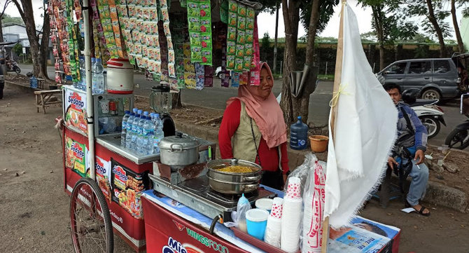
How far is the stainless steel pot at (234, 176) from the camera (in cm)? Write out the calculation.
Edges: (206, 175), (262, 175)
Physical size ≈ 33.6 cm
Apparent size = 262 - 206 = 56 px
Focal length ≈ 340 px
Depth = focal length · physical size / apparent size = 340 · 33.6 / 56 = 204.0 cm
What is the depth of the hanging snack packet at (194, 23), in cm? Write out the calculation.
Edges: (193, 16), (193, 32)
Physical size ≈ 10.2 cm
Apparent size = 32 - 16 = 16 px
Depth = focal length · physical size / apparent size = 340 · 10.2 / 16 = 216.7 cm
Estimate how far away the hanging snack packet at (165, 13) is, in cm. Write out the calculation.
Edges: (164, 7), (165, 21)
Physical size ≈ 10.0 cm
Apparent size = √((165 - 164)² + (21 - 7)²) = 14 px
Depth = focal length · physical size / apparent size = 340 · 10.0 / 14 = 242.9 cm
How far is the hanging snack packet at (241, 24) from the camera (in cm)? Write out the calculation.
Edges: (241, 16), (241, 30)
Physical size ≈ 10.0 cm
Apparent size = 30 - 16 = 14 px
Depth = focal length · physical size / apparent size = 340 · 10.0 / 14 = 242.9 cm
